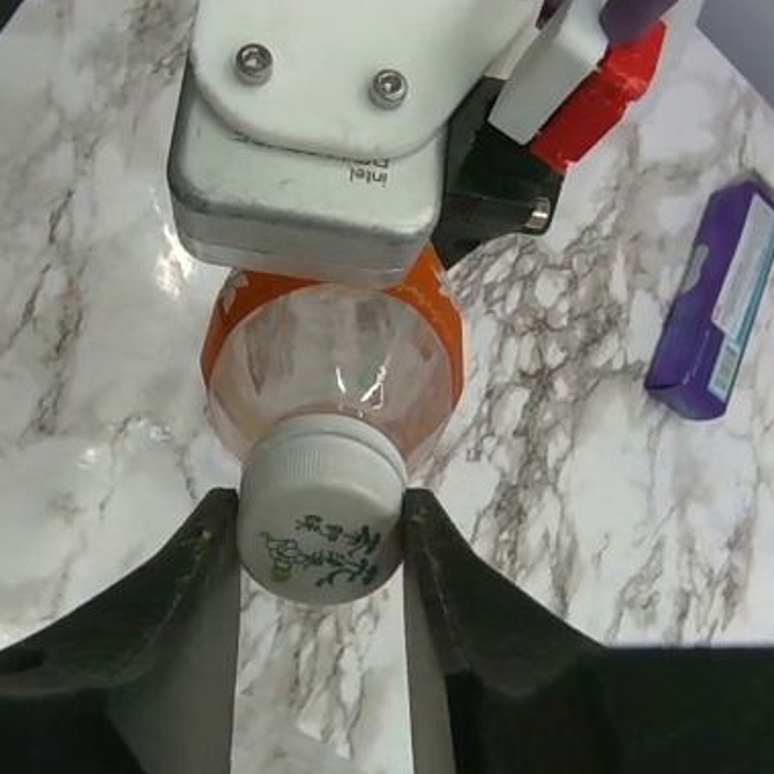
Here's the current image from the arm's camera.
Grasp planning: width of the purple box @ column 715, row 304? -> around 5.8 centimeters
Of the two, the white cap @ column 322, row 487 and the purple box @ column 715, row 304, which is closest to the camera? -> the white cap
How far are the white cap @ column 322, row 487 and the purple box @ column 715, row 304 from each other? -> around 53.4 centimeters
